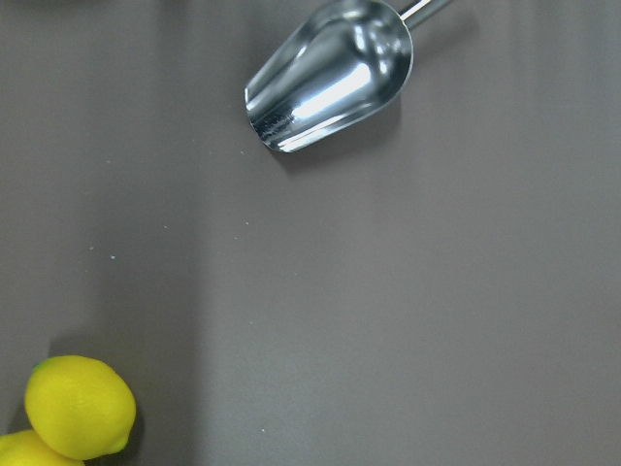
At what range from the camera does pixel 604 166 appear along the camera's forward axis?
0.413 metres

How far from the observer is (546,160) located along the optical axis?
0.410 m

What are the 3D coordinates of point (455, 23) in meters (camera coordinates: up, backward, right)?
(0.190, -0.410, 0.131)

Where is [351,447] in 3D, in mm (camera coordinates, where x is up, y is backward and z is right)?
(-189, -393, 35)

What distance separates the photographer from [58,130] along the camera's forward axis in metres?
0.387

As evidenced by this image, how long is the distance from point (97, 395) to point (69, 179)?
18.3 cm

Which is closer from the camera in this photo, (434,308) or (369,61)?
(369,61)

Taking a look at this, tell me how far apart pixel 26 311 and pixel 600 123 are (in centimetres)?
53.7

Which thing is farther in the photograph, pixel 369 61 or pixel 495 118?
pixel 495 118

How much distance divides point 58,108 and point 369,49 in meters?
0.271

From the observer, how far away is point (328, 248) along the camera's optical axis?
39.8cm

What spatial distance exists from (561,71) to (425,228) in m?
0.194

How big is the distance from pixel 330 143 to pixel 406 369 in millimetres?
212

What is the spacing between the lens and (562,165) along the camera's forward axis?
1.347 ft

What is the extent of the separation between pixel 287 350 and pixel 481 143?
25.5 cm

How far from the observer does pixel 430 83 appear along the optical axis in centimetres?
40.7

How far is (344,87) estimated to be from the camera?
0.376m

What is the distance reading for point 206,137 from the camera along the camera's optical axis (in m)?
0.395

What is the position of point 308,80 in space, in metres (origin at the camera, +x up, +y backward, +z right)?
(0.127, -0.375, -0.003)

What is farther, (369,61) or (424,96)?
(424,96)

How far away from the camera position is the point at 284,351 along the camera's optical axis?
15.45 inches
